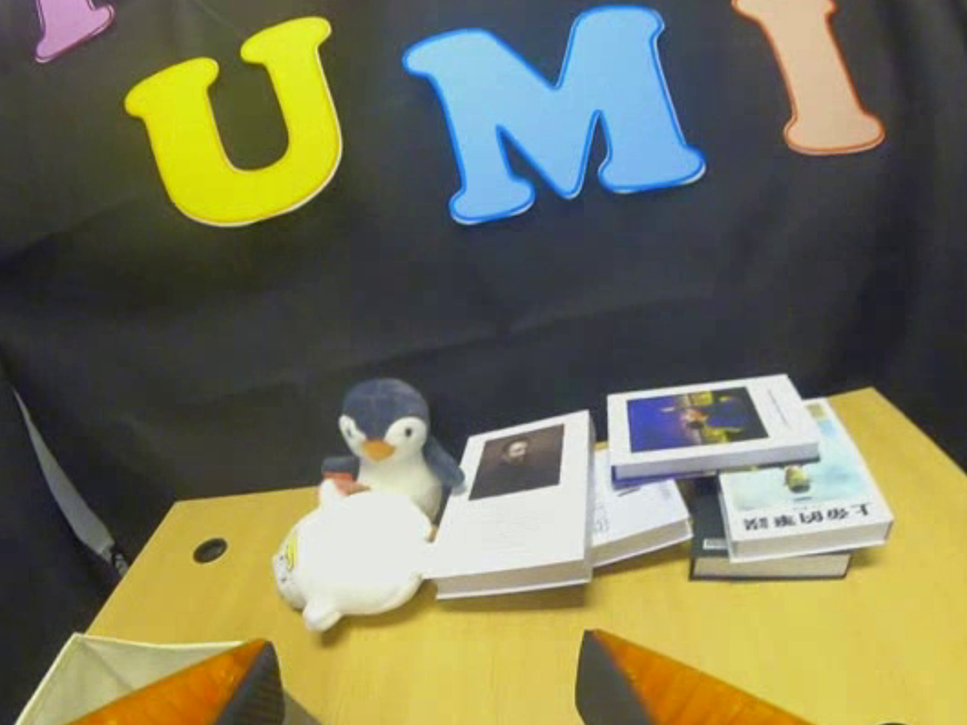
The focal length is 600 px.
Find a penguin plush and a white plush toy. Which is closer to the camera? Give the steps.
Penguin plush: at (396, 462), depth: about 69.0 cm
White plush toy: at (347, 563), depth: about 59.4 cm
Compare the depths: 59.4 < 69.0
Closer to the camera: white plush toy
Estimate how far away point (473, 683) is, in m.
0.512
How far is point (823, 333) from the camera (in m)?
0.766
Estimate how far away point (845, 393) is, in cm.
80.0
